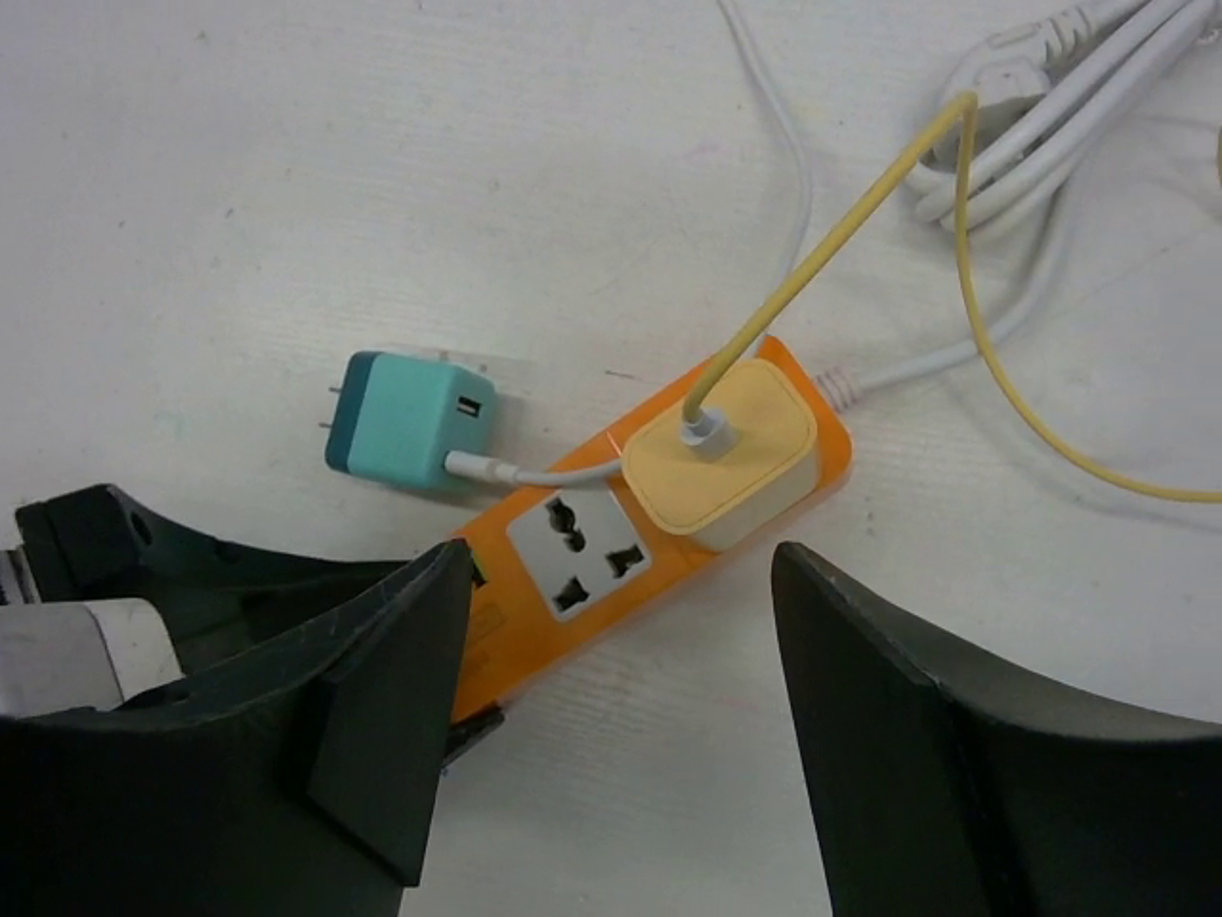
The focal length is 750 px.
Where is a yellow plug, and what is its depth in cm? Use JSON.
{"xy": [707, 501], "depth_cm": 18.0}
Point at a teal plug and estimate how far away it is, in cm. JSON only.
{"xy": [409, 409], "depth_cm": 23.0}
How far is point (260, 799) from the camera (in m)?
0.066
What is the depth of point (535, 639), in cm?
21.4
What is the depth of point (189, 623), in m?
0.184
